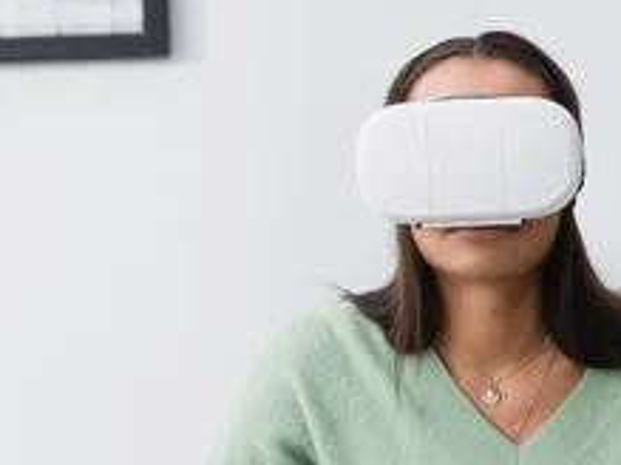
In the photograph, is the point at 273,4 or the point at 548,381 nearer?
the point at 548,381

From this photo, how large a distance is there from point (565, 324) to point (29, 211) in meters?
1.35

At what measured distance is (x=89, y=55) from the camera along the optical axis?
3.15 meters

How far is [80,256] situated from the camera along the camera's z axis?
3.20m

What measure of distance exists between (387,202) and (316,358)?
52 cm

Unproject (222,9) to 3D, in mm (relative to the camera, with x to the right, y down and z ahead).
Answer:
(-123, -313, 3152)

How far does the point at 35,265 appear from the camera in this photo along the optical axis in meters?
3.21

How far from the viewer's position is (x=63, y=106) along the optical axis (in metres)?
3.19

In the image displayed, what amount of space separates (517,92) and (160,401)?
138cm

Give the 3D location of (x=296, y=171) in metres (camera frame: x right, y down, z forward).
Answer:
(-0.02, -0.09, 3.16)

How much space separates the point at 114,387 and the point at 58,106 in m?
0.41

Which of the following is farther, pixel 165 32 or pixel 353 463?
pixel 165 32

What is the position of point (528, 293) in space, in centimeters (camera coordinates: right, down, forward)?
(20, 6, 201)

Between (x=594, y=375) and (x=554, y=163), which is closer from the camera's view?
(x=554, y=163)

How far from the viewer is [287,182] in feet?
10.4

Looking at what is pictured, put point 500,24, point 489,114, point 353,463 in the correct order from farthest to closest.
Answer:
1. point 500,24
2. point 353,463
3. point 489,114

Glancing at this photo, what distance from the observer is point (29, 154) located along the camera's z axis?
320cm

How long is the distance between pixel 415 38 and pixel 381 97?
10cm

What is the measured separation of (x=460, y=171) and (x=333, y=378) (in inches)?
20.9

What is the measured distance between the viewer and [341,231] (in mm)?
3164

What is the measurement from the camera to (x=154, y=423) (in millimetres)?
3217

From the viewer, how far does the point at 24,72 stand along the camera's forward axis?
319 centimetres

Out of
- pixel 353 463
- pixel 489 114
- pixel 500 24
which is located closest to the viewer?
pixel 489 114
